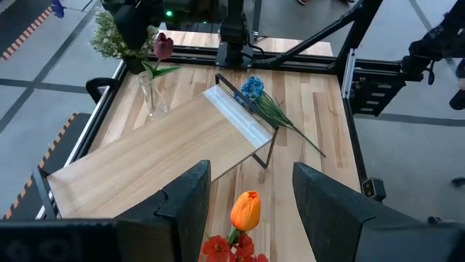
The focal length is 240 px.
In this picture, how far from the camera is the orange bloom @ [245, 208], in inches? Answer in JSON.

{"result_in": 11.3}

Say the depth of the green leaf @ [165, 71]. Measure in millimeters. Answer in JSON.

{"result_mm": 530}

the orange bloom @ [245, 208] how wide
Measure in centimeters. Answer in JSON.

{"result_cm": 3.5}

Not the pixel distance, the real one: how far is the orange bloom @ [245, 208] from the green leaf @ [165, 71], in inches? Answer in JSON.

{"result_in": 14.8}

